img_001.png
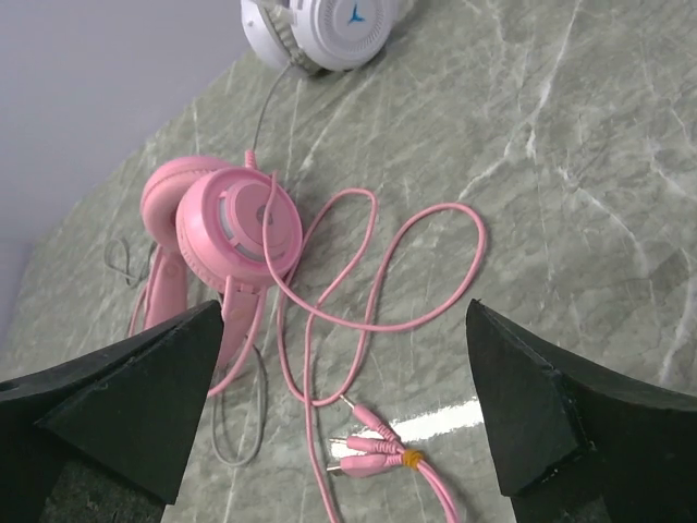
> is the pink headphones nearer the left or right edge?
Left.
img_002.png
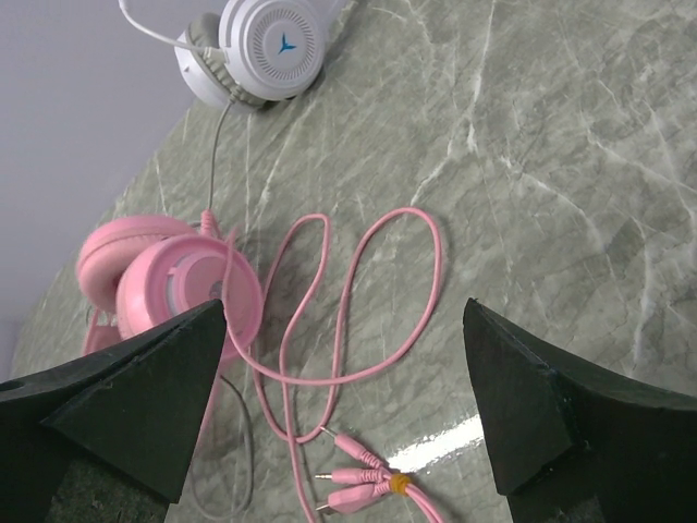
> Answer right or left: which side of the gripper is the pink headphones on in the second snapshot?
Left.
